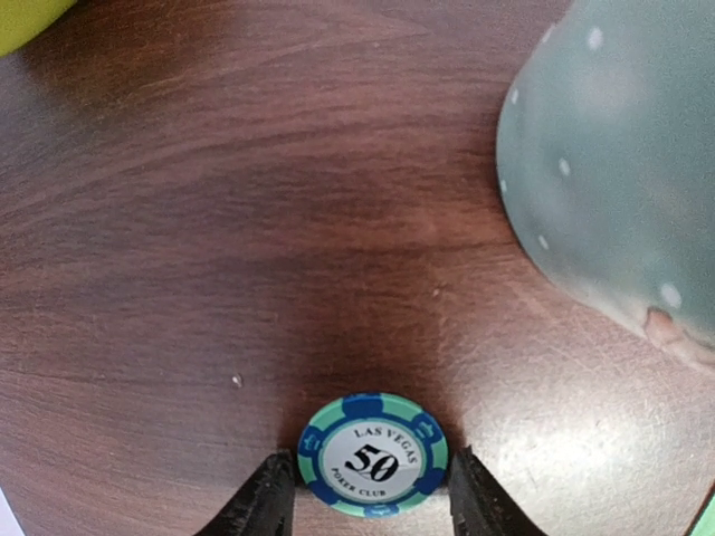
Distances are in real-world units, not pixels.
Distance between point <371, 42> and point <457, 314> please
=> 7.0 cm
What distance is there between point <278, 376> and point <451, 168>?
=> 6.6 cm
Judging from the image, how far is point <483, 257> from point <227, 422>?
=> 8.0 cm
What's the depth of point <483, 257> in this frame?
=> 8.6 cm
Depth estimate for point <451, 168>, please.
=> 8.4 cm
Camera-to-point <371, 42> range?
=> 8.0 cm
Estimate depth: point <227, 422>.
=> 9.3 cm
